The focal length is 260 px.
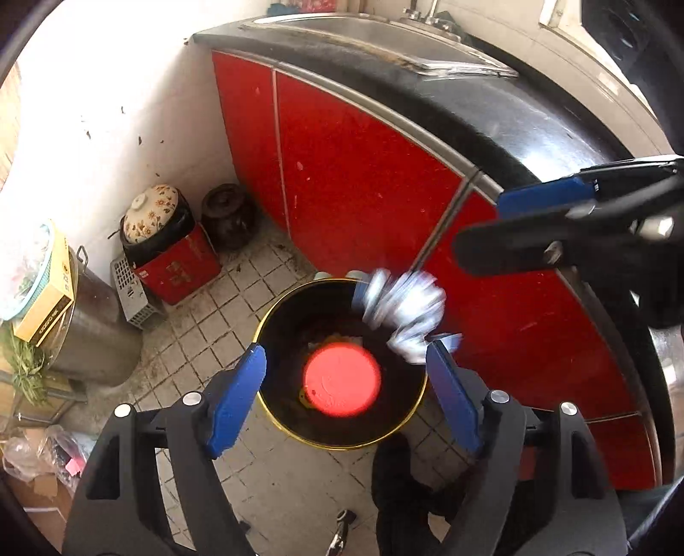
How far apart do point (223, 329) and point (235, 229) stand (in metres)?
0.347

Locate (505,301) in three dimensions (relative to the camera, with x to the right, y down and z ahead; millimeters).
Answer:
(204, 28, 283)

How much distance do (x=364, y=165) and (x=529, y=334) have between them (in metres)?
0.325

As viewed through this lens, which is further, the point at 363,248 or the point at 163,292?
the point at 163,292

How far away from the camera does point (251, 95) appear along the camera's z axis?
0.461 meters

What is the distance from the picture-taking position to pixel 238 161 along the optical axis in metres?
0.813

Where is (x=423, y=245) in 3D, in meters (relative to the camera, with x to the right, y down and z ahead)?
(0.115, -0.047, 0.361)

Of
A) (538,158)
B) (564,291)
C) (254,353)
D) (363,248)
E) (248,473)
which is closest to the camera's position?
(254,353)

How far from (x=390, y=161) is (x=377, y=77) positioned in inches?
4.89

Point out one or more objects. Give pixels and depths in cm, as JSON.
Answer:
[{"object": "black bin", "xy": [274, 318], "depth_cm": 36.7}]

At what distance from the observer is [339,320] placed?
1.562 ft

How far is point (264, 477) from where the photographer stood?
24.13 inches

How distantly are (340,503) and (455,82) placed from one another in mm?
999

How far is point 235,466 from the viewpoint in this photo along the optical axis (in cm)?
61.4

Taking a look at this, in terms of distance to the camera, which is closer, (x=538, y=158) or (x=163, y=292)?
(x=538, y=158)

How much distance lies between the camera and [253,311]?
866 millimetres

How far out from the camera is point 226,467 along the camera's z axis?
23.93 inches

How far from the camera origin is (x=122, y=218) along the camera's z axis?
0.657 metres
